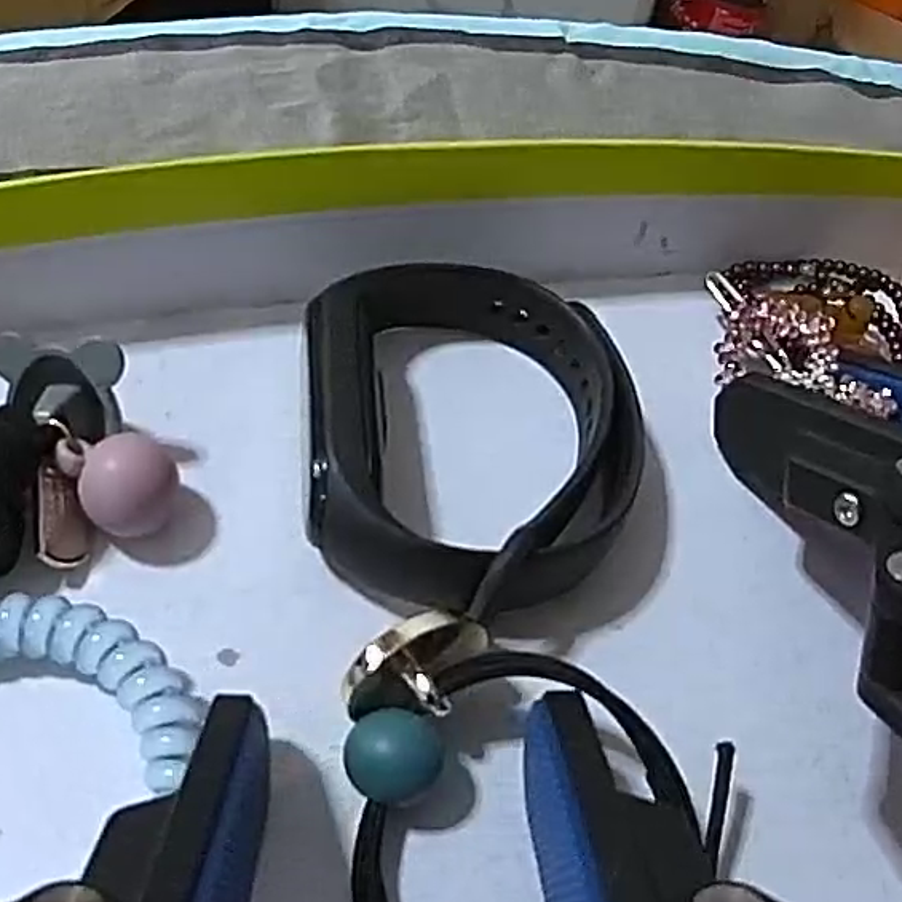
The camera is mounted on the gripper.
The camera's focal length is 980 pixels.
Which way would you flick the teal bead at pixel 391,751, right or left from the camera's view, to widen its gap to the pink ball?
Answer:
Right.
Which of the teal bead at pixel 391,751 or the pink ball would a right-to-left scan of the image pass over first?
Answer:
The teal bead.
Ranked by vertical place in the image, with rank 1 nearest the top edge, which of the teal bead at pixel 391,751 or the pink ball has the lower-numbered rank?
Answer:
The pink ball.
